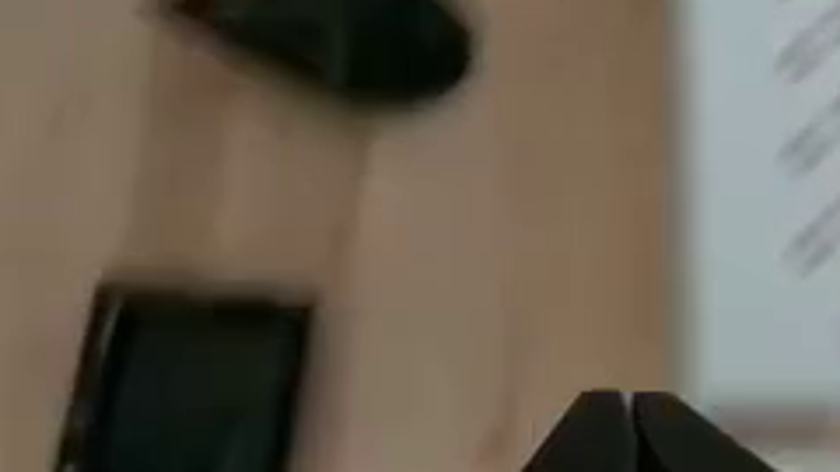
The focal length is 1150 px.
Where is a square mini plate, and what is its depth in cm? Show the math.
Pixel: (187, 375)
Endpoints: (78, 383), (293, 415)
Size in the image = √((293 - 78)² + (415 - 383)²) = 217 px
Real size ≈ 5.9 cm
Distance from the camera = focal length · real size / size in the image = 1150 · 5.9 / 217 = 31.3 cm
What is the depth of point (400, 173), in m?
0.342
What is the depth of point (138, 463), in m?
0.303
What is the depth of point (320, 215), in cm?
33.8
